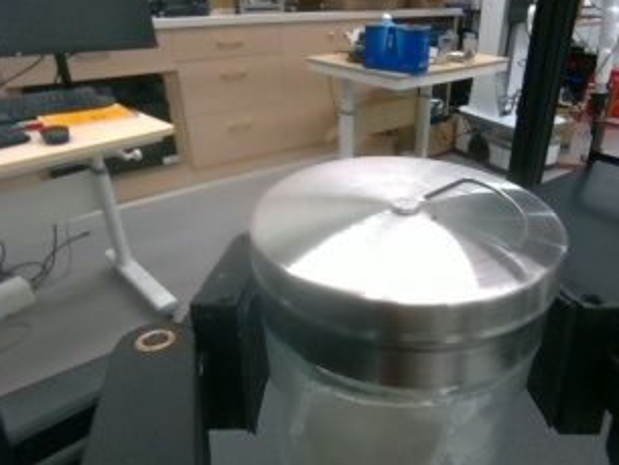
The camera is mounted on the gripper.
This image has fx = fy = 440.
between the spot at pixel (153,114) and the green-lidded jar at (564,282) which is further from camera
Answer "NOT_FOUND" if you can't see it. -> NOT_FOUND
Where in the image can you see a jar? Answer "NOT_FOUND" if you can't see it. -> (408,321)
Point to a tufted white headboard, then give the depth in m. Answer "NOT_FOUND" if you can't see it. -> NOT_FOUND
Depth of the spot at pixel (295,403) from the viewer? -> roughly 0.08 m
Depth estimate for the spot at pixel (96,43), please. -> roughly 1.30 m
